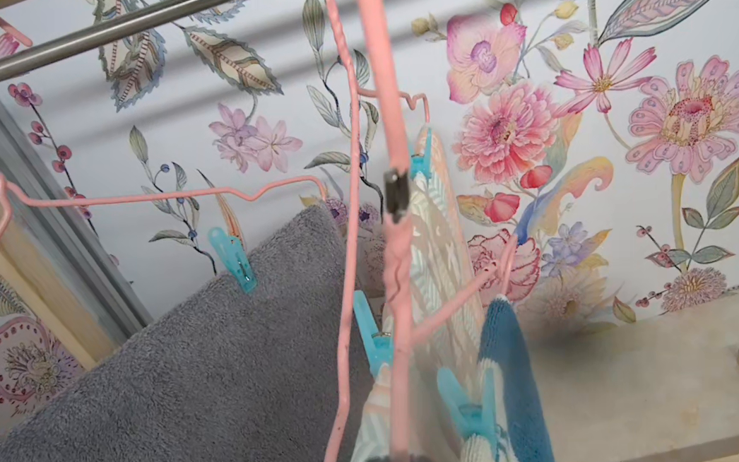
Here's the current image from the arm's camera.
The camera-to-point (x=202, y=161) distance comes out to 54.5 centimeters.
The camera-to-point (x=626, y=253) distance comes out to 61.4 centimeters.
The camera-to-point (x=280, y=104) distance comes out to 51.3 centimeters.
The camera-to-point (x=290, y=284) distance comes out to 42.7 centimeters.
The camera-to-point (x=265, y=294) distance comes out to 41.9 centimeters.
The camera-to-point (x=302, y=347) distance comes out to 45.2 centimeters.
